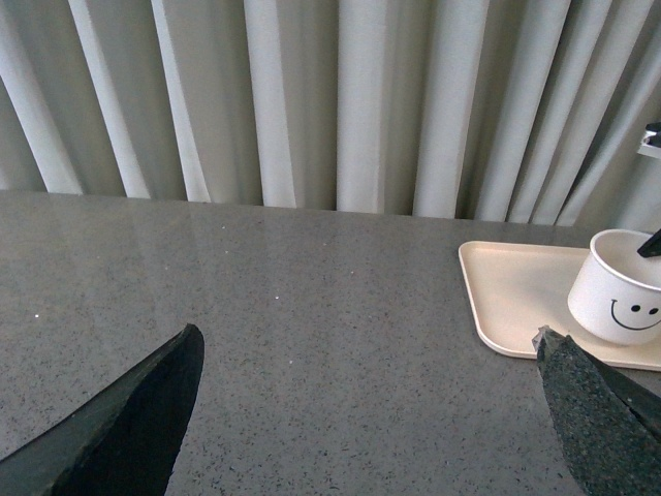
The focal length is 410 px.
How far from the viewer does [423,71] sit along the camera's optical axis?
590 millimetres

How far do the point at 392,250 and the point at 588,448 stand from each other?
518 millimetres

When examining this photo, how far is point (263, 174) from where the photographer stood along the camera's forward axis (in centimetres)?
69.0

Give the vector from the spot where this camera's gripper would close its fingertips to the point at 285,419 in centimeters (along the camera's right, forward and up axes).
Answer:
(-4.7, 25.1, -12.0)

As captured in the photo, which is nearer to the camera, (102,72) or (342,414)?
(342,414)

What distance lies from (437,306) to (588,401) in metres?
0.414

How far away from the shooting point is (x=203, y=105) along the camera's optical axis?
0.624 meters

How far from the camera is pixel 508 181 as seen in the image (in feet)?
2.088

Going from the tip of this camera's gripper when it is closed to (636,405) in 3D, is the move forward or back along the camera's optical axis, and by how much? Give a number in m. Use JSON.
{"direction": "back", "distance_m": 0.030}

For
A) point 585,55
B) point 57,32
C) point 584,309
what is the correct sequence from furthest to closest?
point 57,32 > point 585,55 > point 584,309

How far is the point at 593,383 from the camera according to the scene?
3.12 inches

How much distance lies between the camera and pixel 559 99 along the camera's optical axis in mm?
548

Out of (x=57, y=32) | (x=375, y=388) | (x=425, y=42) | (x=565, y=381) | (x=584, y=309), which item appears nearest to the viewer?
(x=565, y=381)

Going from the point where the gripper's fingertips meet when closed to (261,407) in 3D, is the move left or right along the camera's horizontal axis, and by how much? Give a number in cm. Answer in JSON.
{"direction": "left", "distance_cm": 6.9}

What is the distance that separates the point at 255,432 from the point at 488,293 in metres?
0.321

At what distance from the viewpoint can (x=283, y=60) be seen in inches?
22.12

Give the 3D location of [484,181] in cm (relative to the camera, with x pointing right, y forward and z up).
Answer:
(25.1, 66.5, 11.8)

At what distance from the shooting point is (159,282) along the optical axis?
52.3cm

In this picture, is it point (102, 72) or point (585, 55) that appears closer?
point (585, 55)

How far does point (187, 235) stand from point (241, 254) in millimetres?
110

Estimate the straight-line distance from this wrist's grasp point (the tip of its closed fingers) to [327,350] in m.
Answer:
0.330

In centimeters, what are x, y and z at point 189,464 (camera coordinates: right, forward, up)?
(-10.8, 31.6, -16.2)

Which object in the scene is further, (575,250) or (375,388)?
(575,250)

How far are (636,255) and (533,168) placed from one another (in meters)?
0.226

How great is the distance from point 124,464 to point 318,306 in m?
0.416

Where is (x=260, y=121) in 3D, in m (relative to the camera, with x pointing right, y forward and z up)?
(-0.105, 0.630, 0.204)

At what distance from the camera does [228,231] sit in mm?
637
